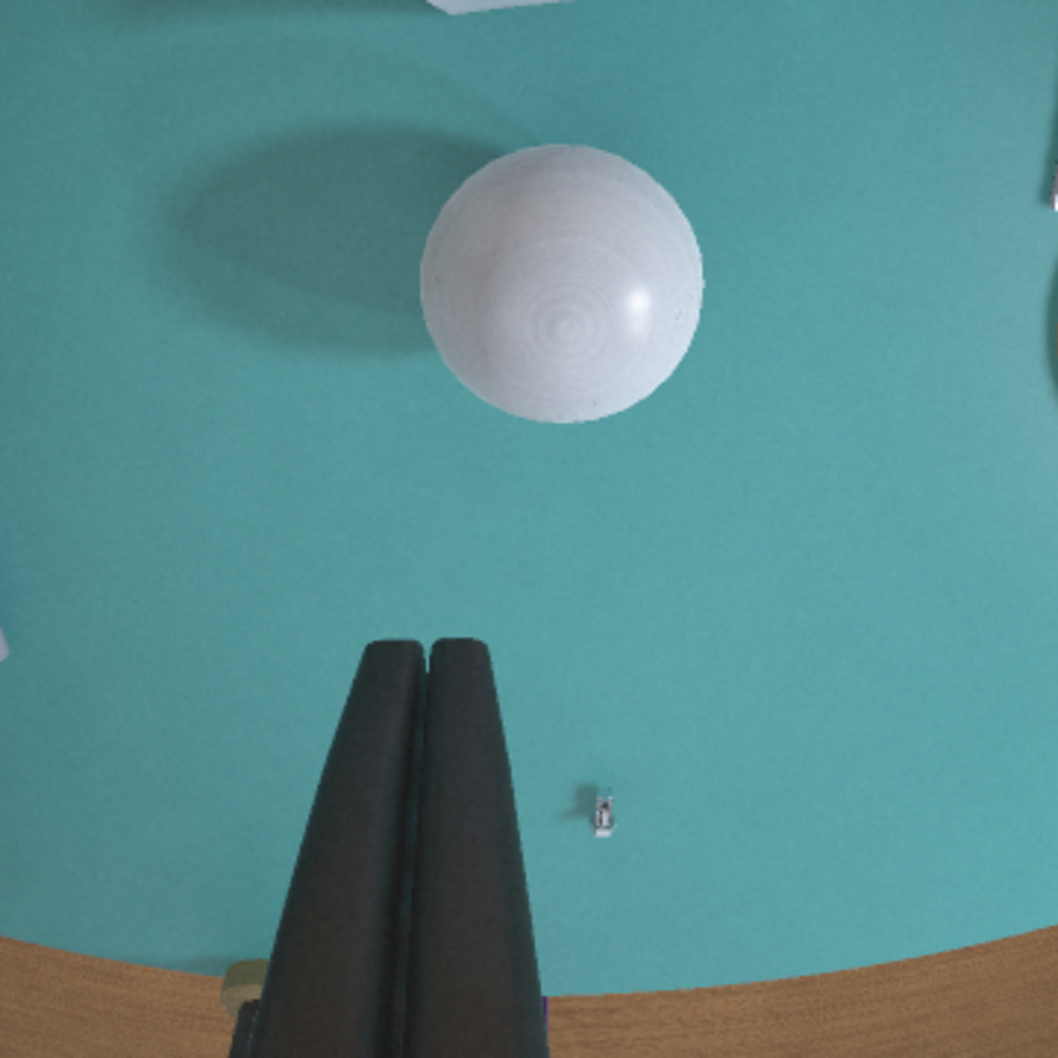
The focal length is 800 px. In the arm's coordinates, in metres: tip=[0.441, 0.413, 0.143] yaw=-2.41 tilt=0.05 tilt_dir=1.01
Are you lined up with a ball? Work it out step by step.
Ball: pixel (562, 283)
Where the gripper would land: (484, 346)
Error right in the image ≈ 0.017 m
Error up in the image ≈ 0.031 m
Image right, in the arm's axes = (cos(yaw), sin(yaw)) = (cos(-2.41), sin(-2.41)) = (-0.744, -0.668)
Image up, in the arm's axes = (-sin(yaw), cos(yaw)) = (0.668, -0.744)
Move = error right × image right + error up × image up = 0.017 × (-0.744, -0.668) + 0.031 × (0.668, -0.744) = (0.008, -0.034) m
Goal = tip + move = (0.441, 0.413) + (0.008, -0.034) = (0.449, 0.379) m
Length of the move = √(0.008² + (-0.034)²) = 0.035 m
Lined up (within 0.02 m)? 0.035 ≥ 0.02, so no
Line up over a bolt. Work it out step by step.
Bolt: pixel (603, 812)
Where the gripper would land: (484, 346)
Error right in the image ≈ 0.036 m
Error up in the image ≈ -0.174 m
Image right, in the arm's axes = (cos(yaw), sin(yaw)) = (cos(-2.41), sin(-2.41)) = (-0.744, -0.668)
Image up, in the arm's axes = (-sin(yaw), cos(yaw)) = (0.668, -0.744)
Move = error right × image right + error up × image up = 0.036 × (-0.744, -0.668) + (-0.174) × (0.668, -0.744) = (-0.143, 0.105) m
Goal = tip + move = (0.441, 0.413) + (-0.143, 0.105) = (0.298, 0.518) m
Length of the move = √((-0.143)² + 0.105²) = 0.177 m
Lined up before moving (within 0.02 m)? 0.177 ≥ 0.02, so no
